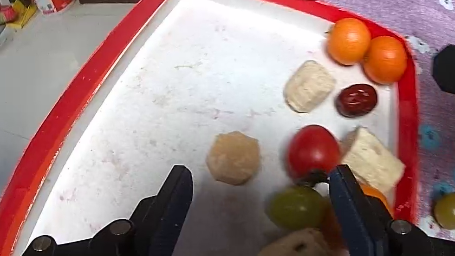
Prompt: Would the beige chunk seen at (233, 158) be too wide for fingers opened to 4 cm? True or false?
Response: False

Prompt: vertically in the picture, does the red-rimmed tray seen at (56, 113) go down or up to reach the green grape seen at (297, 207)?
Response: Down

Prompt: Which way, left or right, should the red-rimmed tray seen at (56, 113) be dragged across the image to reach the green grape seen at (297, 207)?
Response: Right

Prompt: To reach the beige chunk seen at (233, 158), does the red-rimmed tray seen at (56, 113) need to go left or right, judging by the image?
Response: Right

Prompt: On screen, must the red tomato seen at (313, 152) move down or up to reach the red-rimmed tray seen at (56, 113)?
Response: Up

